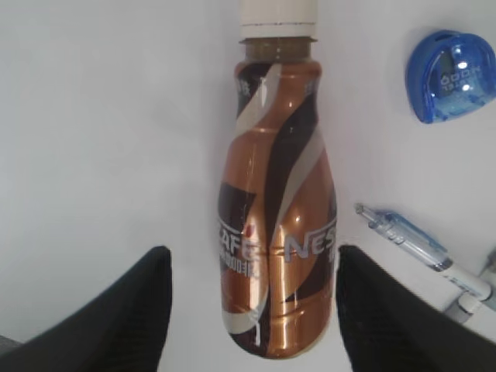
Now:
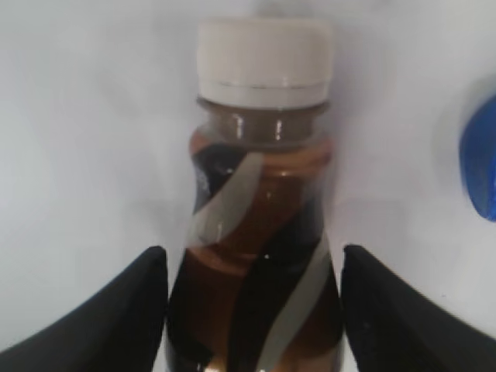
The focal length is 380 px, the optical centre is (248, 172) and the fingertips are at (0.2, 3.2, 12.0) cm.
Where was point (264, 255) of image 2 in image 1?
[284, 129]
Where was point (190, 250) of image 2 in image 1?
[236, 139]
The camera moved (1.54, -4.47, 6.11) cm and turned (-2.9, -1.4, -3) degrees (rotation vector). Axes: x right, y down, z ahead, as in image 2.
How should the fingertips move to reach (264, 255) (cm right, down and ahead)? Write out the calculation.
Match in image 1: (284, 129)
Lens distortion: small
With the camera's turn undone = (284, 129) rotated by (2.9, 1.4, 3) degrees = (296, 111)
Shift in y = 111 − 255 = -144 px
Pixels from centre = 111 − 172 = -61 px
Depth = (focal length × move down − pixels from centre × move ahead) / shift = (380 × (-4.47) − (-61) × 6.11) / (-144) = (-1698.6 − (-372.71)) / (-144) = -1325.89 / (-144) = 9.2 cm
Right of the camera = (x − centre x) × depth / focal length = (264 − 248) × 9.2 / 380 = 0.4 cm
Down from the camera = (y − centre y) × depth / focal length = (255 − 172) × 9.2 / 380 = 2.0 cm
Offset = (right, down, depth) − fingertips = (0.4, 2.0, 9.2) − (0.2, 3.2, 12.0) = (0.2, -1.2, -2.8) cm
Would closing now pinch that exact spot? no
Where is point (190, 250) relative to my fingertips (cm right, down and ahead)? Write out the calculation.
Match in image 1: (236, 139)
Lens distortion: small
With the camera's turn undone = (236, 139) rotated by (2.9, 1.4, 3) degrees = (248, 119)
Shift in y = 119 − 250 = -131 px
Pixels from centre = 119 − 172 = -53 px
Depth = (focal length × move down − pixels from centre × move ahead) / shift = (380 × (-4.47) − (-53) × 6.11) / (-131) = (-1698.6 − (-323.83)) / (-131) = -1374.77 / (-131) = 10.5 cm
Right of the camera = (x − centre x) × depth / focal length = (190 − 248) × 10.5 / 380 = -1.6 cm
Down from the camera = (y − centre y) × depth / focal length = (250 − 172) × 10.5 / 380 = 2.2 cm
Offset = (right, down, depth) − fingertips = (-1.6, 2.2, 10.5) − (0.2, 3.2, 12.0) = (-1.8, -1.0, -1.5) cm
Would closing now pinch that exact spot? maybe
